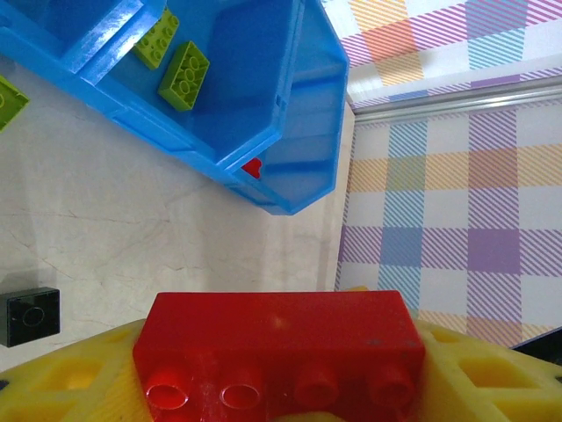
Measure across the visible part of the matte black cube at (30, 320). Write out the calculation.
Actual size ~ 3.4 cm
Edges: (30, 289), (30, 341)
Apparent size = 341 - 289 = 52 px
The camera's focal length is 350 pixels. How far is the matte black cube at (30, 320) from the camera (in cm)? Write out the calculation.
Distance = focal length * actual size / apparent size = 350 * 3.4 / 52 = 22.9 cm
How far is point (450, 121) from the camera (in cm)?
79.7
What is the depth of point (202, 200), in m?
0.401
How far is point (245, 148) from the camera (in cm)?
33.1
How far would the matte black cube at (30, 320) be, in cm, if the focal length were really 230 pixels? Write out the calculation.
Distance = focal length * actual size / apparent size = 230 * 3.4 / 52 = 15.0 cm
